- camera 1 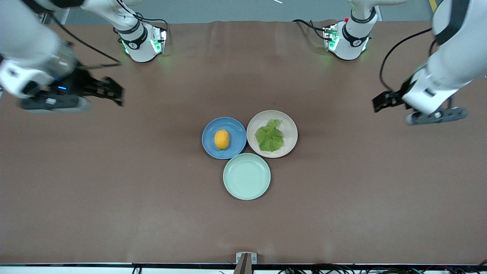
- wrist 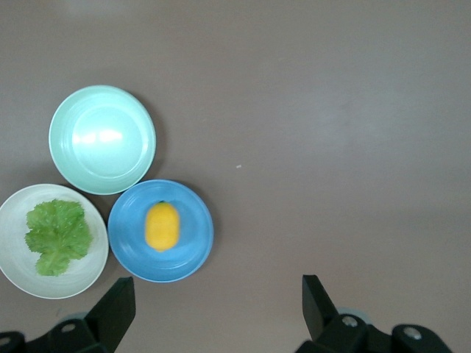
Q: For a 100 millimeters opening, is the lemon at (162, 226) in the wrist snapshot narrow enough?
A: Yes.
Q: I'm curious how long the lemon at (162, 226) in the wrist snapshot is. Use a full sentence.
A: The longest side of the lemon at (162, 226) in the wrist snapshot is approximately 88 millimeters.
